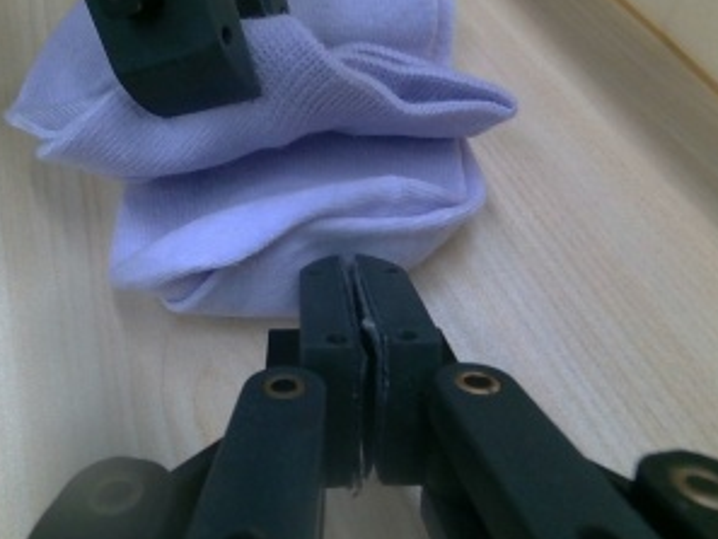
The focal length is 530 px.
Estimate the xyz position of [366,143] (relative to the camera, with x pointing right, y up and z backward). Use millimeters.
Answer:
(1, 28, -119)

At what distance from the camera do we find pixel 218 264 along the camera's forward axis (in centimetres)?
8.4

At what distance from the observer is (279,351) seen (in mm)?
78

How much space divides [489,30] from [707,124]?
0.202 ft

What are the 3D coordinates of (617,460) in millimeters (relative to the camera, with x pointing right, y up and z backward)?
(48, -36, -104)

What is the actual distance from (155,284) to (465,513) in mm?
59

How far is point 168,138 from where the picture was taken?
0.312ft

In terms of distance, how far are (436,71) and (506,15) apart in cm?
7.4

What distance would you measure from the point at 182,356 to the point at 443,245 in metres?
0.06

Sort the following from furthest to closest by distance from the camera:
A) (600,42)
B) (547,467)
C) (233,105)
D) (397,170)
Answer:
(600,42)
(397,170)
(233,105)
(547,467)

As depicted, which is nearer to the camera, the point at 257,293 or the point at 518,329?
the point at 257,293

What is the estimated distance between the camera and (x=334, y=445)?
0.233ft

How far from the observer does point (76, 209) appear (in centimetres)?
12.9

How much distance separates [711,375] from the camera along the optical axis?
0.11m

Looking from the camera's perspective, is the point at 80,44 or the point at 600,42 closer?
the point at 80,44

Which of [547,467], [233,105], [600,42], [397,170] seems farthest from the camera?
[600,42]

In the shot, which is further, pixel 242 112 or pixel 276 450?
pixel 242 112

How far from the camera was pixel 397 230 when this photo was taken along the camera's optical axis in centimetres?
9.4

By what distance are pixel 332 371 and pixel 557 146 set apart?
0.10m

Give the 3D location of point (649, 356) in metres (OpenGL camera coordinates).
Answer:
(0.058, -0.018, -0.113)

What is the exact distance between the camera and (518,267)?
12.2cm

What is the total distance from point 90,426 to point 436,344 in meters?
0.08

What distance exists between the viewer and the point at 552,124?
0.464 feet
